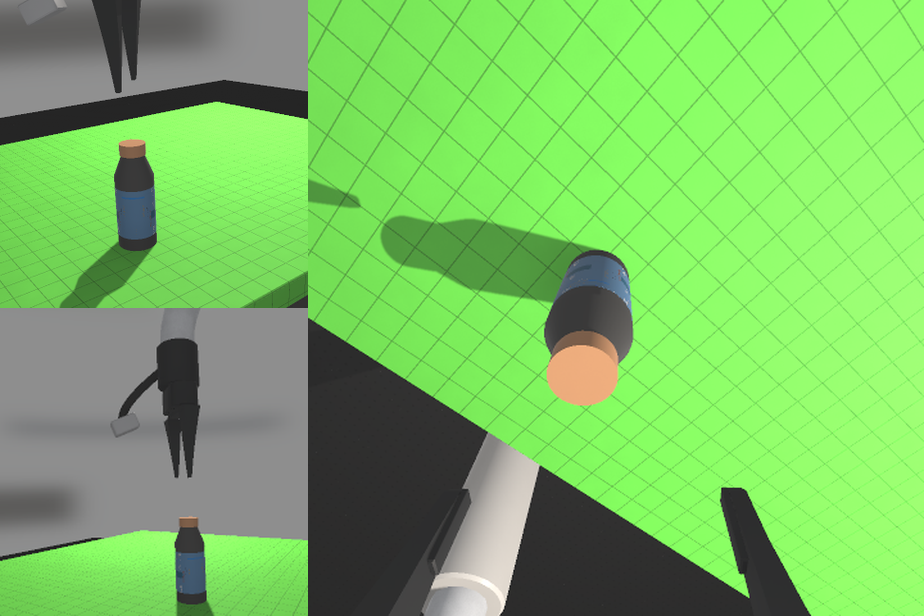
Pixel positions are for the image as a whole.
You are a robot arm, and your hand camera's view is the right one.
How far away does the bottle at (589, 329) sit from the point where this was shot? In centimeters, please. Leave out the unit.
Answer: 16.8
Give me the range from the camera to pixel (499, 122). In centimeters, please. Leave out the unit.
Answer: 23.2
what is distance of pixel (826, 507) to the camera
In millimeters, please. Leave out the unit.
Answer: 362
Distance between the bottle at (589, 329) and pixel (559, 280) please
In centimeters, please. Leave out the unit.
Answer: 11.1
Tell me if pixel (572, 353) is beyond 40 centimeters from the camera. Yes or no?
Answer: No
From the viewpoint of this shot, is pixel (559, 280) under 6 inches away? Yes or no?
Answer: No
